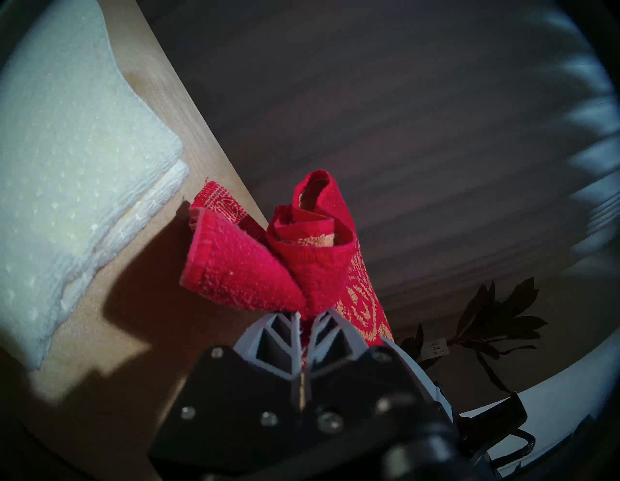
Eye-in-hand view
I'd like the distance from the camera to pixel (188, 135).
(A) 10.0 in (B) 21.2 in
(A)
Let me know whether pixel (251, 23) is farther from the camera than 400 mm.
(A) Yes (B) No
(A)
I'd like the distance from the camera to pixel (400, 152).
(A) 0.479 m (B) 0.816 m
(B)
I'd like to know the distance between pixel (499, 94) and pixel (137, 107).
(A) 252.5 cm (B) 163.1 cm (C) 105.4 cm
(C)
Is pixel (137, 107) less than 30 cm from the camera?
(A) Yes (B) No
(A)
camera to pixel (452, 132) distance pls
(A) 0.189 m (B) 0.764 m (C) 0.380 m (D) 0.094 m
(B)
